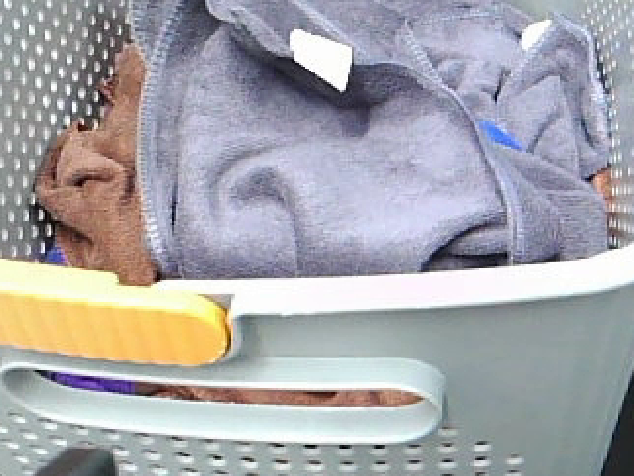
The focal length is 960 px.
For the grey perforated basket seen at 362,471 versus the surface at 182,112, closer to the camera is the grey perforated basket seen at 362,471.
The brown cloth seen at 89,179 sits 420 mm from the camera.
Of the surface at 141,53 and the surface at 558,457, the one with the larger depth is the surface at 141,53.
The camera is separated from the grey-purple towel seen at 343,138 by 439 mm.
The surface at 515,46 sits 503 mm from the camera.
In the depth comparison of the surface at 480,44 and the surface at 294,343, the closer one is the surface at 294,343.
The picture puts the surface at 494,302 at a depth of 216 mm.
The estimated distance from the grey-purple towel seen at 343,138 to the brown cloth seen at 89,179 is 112 mm.
